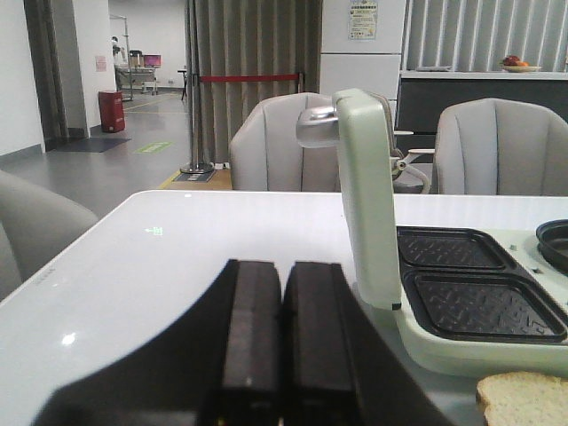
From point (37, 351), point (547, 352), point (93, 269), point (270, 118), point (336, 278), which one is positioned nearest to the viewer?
point (336, 278)

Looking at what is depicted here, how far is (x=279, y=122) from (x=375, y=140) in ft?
3.980

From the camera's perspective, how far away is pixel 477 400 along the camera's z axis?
33.0 centimetres

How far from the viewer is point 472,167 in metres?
1.381

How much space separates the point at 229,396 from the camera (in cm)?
7.3

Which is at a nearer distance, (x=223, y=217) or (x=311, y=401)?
(x=311, y=401)

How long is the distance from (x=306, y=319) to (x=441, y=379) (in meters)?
0.367

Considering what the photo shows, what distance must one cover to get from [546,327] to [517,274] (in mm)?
90

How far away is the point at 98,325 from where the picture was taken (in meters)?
0.475

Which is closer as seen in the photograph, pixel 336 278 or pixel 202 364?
pixel 202 364

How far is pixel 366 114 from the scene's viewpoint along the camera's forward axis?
318 millimetres

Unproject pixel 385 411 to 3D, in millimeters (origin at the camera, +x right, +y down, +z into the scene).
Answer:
(15, 33, 67)

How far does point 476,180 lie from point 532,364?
44.27 inches

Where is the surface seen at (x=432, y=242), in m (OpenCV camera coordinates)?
(0.190, 0.064, 0.562)

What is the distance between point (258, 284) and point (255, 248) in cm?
57.3

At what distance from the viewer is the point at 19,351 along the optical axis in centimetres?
43.1

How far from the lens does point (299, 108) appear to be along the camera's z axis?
1516 millimetres

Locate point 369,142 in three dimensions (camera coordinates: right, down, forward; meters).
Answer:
(0.060, -0.036, 0.310)

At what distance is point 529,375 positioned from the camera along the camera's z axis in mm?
348

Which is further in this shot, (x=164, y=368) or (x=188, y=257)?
(x=188, y=257)

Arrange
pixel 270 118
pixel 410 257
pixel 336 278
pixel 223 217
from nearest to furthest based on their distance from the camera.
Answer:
pixel 336 278 < pixel 410 257 < pixel 223 217 < pixel 270 118

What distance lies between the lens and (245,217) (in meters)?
0.798

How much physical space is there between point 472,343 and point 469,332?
0.052ft
